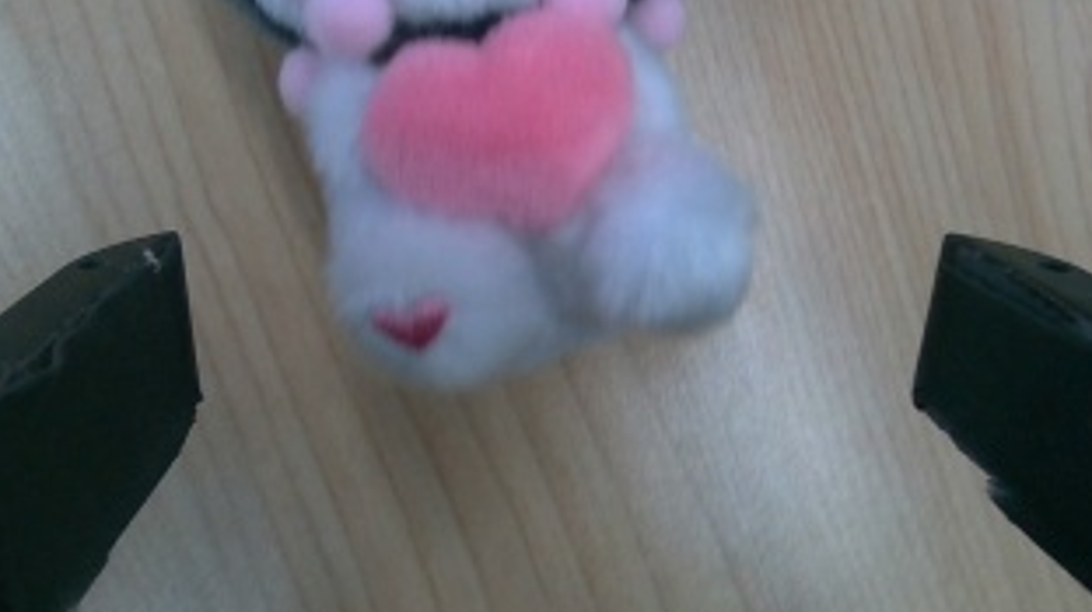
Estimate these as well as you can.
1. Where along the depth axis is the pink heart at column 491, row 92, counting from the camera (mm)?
It's roughly 82 millimetres from the lens.
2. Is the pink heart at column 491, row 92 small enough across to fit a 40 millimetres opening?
yes
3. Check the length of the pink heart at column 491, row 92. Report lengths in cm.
3.0 centimetres, roughly.
